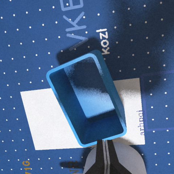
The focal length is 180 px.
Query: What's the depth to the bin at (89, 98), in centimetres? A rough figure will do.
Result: 25 centimetres
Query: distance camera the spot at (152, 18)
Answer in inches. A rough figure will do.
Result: 8 inches
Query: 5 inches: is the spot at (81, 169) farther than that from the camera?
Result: yep
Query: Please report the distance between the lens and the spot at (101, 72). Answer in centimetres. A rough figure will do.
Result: 18 centimetres
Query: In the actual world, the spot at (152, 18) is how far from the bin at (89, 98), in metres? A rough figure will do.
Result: 0.13 metres
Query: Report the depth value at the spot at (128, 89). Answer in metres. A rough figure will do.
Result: 0.24 metres
